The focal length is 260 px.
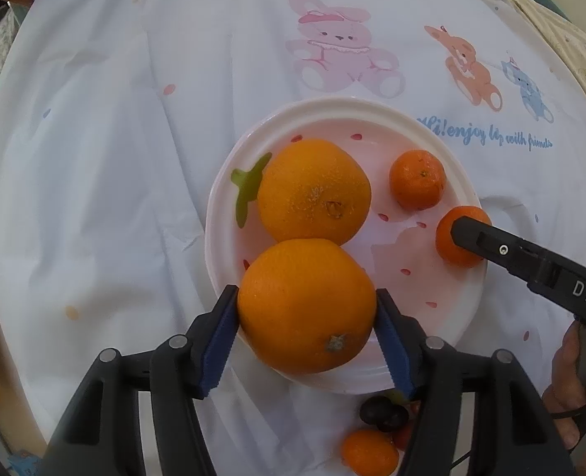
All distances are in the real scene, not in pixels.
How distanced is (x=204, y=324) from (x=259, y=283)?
27 millimetres

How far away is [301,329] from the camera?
87mm

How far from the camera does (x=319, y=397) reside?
14.6cm

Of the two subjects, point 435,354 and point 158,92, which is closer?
point 435,354

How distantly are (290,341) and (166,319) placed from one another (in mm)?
86

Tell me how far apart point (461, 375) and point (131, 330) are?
16.1 centimetres

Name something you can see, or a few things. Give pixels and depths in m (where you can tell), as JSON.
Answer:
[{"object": "small orange fruit", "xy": [370, 455]}, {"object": "white plate", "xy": [346, 105], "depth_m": 0.166}, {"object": "large orange", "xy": [306, 306], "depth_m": 0.089}, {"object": "mandarin", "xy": [417, 179], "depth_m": 0.152}]

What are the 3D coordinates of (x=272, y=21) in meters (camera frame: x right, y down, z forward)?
(-0.023, -0.208, 0.181)

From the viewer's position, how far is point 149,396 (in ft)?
0.383

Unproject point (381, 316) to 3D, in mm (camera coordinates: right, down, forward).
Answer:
(35, 32, 95)

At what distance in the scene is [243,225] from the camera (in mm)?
149

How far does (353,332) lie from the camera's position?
9.0cm

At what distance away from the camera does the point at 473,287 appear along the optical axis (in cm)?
15.4

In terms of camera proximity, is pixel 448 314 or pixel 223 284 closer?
pixel 223 284

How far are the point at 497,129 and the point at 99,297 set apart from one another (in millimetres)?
387

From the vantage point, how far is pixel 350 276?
97mm

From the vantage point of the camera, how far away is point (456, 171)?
0.169 m

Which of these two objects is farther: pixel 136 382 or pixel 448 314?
pixel 448 314
